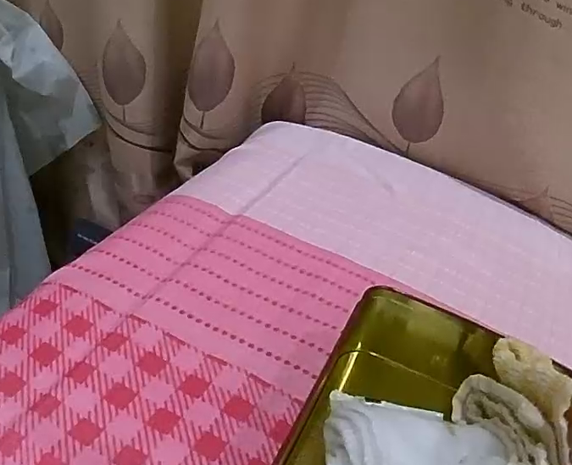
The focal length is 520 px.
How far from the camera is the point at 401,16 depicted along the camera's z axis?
0.475 m

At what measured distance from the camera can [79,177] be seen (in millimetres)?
768

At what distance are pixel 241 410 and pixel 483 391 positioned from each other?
0.387 ft

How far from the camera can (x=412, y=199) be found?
1.496 feet

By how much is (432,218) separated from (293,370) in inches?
8.89

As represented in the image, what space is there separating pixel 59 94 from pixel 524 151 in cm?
59.5

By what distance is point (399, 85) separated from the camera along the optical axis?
506 mm

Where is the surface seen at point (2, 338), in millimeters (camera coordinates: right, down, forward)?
(-153, 52, 247)

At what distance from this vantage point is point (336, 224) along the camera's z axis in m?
0.398

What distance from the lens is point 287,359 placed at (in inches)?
10.72

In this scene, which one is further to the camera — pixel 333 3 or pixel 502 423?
pixel 333 3

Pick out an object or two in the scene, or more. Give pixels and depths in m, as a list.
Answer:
- folded beige towel [567,440]: 0.149 m
- gold metal tray [387,339]: 0.271 m

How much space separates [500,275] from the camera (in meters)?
0.386

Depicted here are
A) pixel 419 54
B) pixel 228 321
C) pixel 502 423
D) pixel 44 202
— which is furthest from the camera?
pixel 44 202

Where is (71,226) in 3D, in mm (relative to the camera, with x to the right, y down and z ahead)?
(-350, -20, 813)

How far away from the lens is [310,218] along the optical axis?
39.8cm

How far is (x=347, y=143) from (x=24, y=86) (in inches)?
17.96

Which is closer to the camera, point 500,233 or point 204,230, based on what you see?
point 204,230
